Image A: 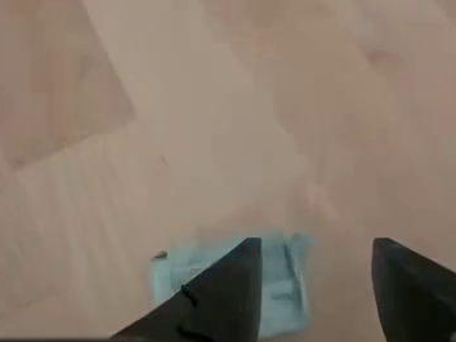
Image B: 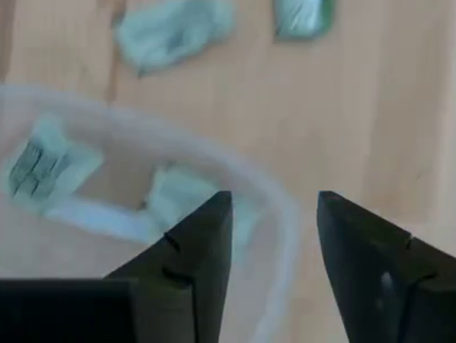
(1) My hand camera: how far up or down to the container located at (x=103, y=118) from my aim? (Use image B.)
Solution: Up 0.4 centimeters.
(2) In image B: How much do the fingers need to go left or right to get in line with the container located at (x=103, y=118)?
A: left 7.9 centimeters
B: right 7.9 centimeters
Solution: A
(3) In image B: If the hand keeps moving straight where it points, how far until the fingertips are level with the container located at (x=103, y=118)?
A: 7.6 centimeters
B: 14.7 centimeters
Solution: A
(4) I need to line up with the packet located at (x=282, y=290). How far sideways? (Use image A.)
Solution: Left 0.8 centimeters.
